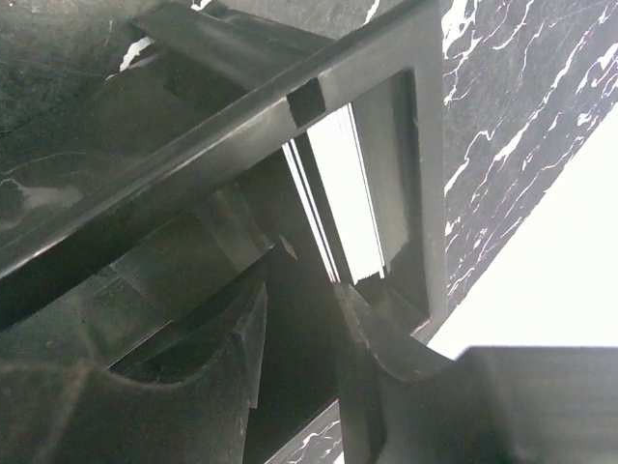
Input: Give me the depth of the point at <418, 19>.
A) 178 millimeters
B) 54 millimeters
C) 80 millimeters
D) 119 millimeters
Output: C
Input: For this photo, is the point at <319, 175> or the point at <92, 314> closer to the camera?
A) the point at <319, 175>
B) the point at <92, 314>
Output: A
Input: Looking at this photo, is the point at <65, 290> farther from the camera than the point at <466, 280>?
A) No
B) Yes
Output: A
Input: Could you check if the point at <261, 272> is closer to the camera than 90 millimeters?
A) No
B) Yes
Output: A
